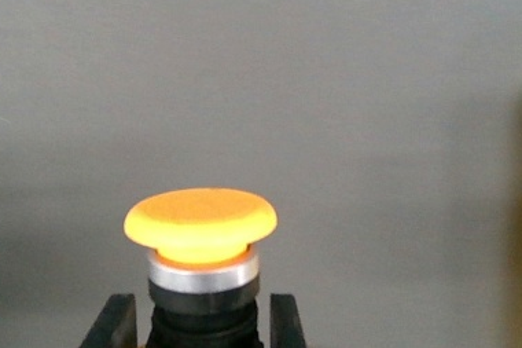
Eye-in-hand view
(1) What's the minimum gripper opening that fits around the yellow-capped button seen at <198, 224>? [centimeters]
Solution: 3.9 centimeters or so.
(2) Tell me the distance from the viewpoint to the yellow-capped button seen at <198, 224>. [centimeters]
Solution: Its depth is about 13.0 centimeters.
